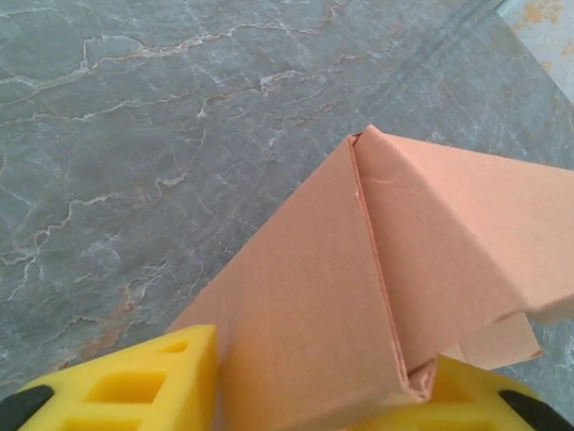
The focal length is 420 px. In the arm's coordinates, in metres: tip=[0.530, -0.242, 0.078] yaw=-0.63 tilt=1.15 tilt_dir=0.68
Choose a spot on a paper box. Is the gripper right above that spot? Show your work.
Paper box: pixel (414, 251)
Spot straight below the gripper: (273, 344)
Gap right in the image: about -0.004 m
Gap up in the image: about 0.001 m
Image right, in the arm's axes = (cos(yaw), sin(yaw)) = (cos(-0.63), sin(-0.63)) = (0.808, -0.589)
Image up, in the arm's axes = (-sin(yaw), cos(yaw)) = (0.589, 0.808)
Move = gap right * image right + gap up * image up = -0.004 * (0.808, -0.589) + 0.001 * (0.589, 0.808) = (-0.003, 0.003) m
Goal = tip + move = (0.530, -0.242) + (-0.003, 0.003) = (0.527, -0.239) m
Distance to move = sqrt((-0.003)^2 + 0.003^2) = 0.004 m
Lined up (within 0.02 m)? 0.004 < 0.02, so yes
